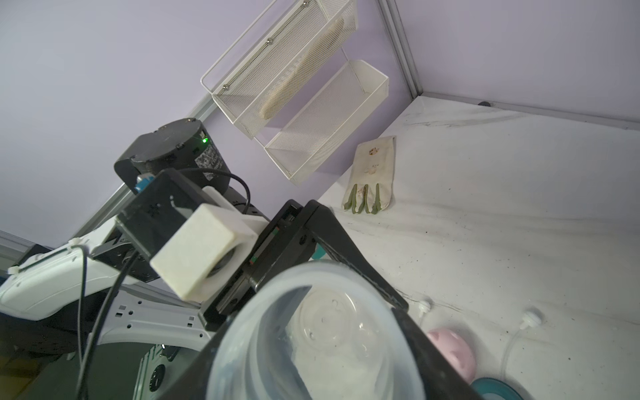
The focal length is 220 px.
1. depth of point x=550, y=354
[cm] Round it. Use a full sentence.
In this image, the depth of point x=550, y=354 is roughly 28 centimeters.
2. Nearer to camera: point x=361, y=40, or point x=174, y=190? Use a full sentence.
Comparing point x=361, y=40 with point x=174, y=190, the nearer to the camera is point x=174, y=190.
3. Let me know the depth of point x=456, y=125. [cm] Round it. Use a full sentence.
From where the picture was taken, point x=456, y=125 is about 57 centimeters away.
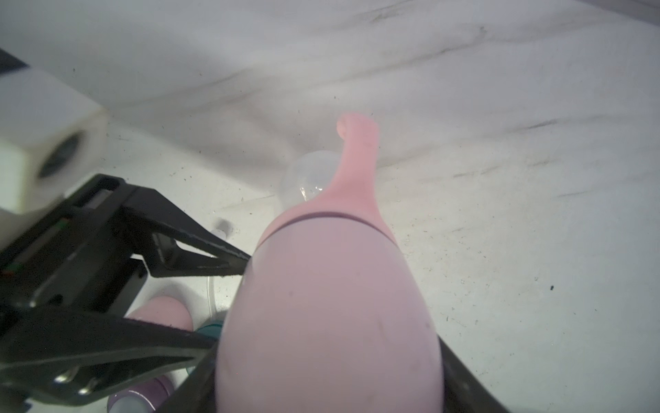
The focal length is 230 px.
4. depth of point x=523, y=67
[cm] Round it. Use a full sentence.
In this image, the depth of point x=523, y=67 is roughly 23 centimeters.
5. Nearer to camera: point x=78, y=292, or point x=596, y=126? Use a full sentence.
Comparing point x=78, y=292 with point x=596, y=126, the nearer to the camera is point x=78, y=292.
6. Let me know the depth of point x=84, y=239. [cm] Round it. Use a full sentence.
From where the picture was taken, point x=84, y=239 is about 11 centimeters away.
